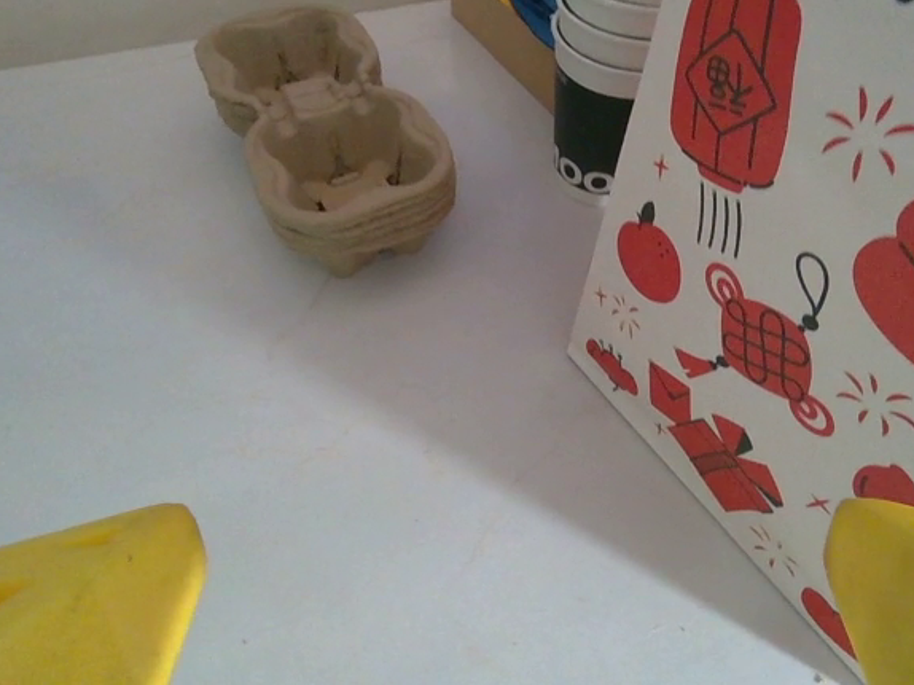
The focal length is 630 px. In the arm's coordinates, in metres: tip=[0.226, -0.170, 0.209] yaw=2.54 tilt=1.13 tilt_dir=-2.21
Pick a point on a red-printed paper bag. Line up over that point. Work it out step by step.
Red-printed paper bag: at (820, 238)
Going straight down, the gripper lands: below the picture
Error right in the picture ≈ 0.087 m
Error up in the picture ≈ 0.087 m
Picture right, in the arm's axes = (cos(yaw), sin(yaw)) = (cos(2.54), sin(2.54)) = (-0.824, 0.566)
Picture up, in the arm's axes = (-sin(yaw), cos(yaw)) = (-0.566, -0.824)
Move = error right · picture right + error up · picture up = 0.087 · (-0.824, 0.566) + 0.087 · (-0.566, -0.824) = (-0.121, -0.022) m
New position = tip + move = (0.226, -0.170) + (-0.121, -0.022) = (0.105, -0.192) m
Length of the move = √((-0.121)² + (-0.022)²) = 0.123 m
Lined up before moving (within 0.02 m)? 0.123 ≥ 0.02, so no
